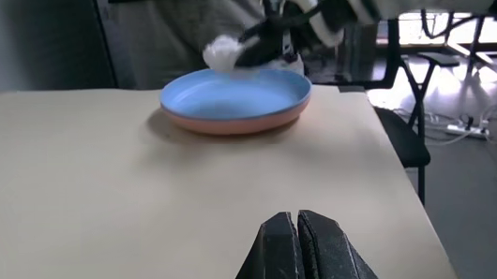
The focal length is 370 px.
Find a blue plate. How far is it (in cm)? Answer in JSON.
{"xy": [206, 95], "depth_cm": 50.4}
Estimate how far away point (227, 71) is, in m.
0.425
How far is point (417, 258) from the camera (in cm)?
25.0
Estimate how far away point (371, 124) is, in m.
0.424
